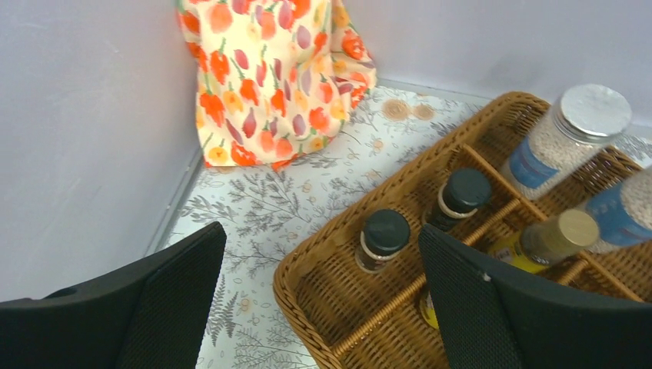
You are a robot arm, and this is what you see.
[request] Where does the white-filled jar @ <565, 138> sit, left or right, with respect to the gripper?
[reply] Right.
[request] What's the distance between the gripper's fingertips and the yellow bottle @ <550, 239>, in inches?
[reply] 7.9 in.
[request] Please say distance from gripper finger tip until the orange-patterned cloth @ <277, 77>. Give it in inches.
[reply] 11.4 in.
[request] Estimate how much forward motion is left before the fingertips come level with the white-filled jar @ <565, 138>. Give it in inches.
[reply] 5.7 in.
